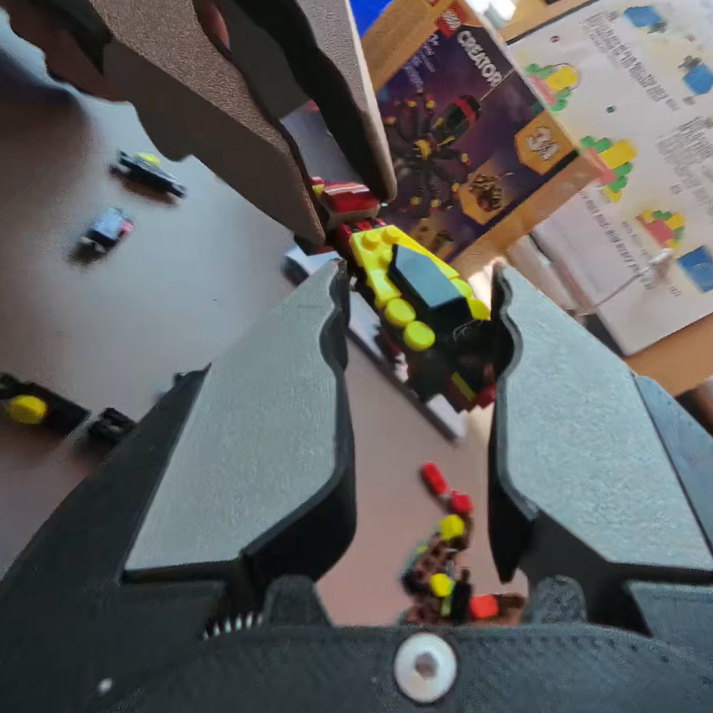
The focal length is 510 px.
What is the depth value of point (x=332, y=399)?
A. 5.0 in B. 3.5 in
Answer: B. 3.5 in
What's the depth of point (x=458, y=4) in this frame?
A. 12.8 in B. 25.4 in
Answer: A. 12.8 in
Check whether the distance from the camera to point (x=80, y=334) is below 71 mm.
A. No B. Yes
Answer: A. No
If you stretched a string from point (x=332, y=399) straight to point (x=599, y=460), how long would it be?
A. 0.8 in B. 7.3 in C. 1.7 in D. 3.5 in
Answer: C. 1.7 in
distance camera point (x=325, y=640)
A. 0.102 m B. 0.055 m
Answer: B. 0.055 m
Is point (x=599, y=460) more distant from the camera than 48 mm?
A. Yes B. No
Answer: A. Yes
